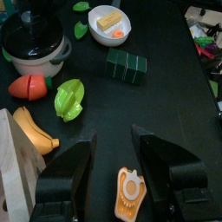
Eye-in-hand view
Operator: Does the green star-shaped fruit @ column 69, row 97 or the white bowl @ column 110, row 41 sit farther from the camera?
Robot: white bowl
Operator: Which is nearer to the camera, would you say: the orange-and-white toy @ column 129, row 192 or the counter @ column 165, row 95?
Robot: orange-and-white toy
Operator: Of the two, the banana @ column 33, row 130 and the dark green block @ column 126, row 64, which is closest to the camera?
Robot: banana
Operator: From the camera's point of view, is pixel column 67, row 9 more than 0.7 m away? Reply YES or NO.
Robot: NO.
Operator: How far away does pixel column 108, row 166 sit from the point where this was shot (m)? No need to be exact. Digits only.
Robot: 0.25
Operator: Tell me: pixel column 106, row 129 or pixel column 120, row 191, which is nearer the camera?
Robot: pixel column 120, row 191
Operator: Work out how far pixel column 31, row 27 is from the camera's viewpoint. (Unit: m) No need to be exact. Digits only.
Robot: 0.22
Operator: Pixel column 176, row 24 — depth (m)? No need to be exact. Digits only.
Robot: 0.45
